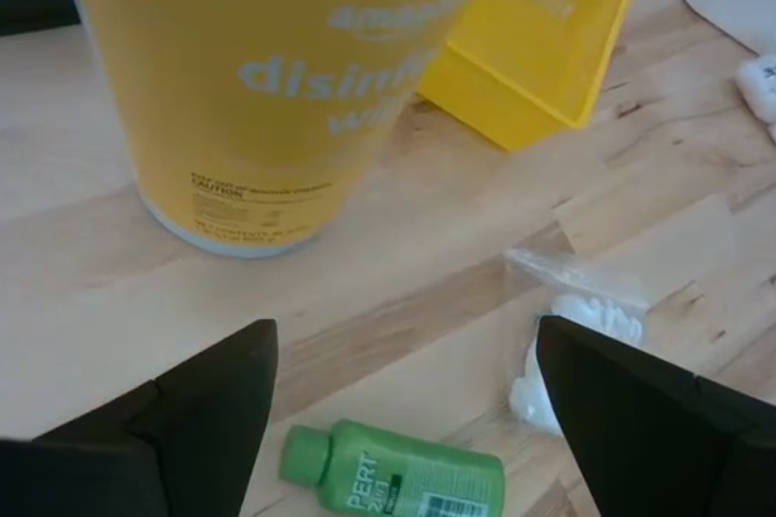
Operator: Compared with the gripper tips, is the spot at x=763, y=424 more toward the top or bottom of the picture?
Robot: Bottom.
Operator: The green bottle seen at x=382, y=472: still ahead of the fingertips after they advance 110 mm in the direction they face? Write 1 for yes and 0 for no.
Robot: 0
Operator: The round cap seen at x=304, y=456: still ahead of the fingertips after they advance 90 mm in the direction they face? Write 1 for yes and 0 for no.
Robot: 0
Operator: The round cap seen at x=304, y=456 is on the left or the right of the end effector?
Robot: Left.
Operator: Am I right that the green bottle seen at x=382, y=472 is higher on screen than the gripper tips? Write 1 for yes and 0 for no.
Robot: 0.
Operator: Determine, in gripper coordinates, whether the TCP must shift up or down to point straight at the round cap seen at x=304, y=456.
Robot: Down.
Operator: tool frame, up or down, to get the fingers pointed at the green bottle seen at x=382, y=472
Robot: Down.
